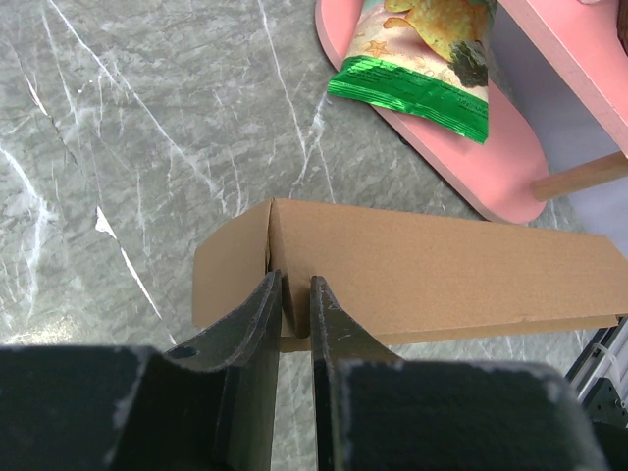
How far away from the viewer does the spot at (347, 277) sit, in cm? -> Close to 15.9 cm.
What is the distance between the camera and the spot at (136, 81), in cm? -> The camera is 33.3 cm from the spot at (136, 81).
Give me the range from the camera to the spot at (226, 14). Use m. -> 0.389 m.
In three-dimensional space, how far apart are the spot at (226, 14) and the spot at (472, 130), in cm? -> Around 28.6 cm, point to point.
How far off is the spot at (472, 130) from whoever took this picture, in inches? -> Depth: 16.3 in.
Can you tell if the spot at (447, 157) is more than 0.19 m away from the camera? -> yes
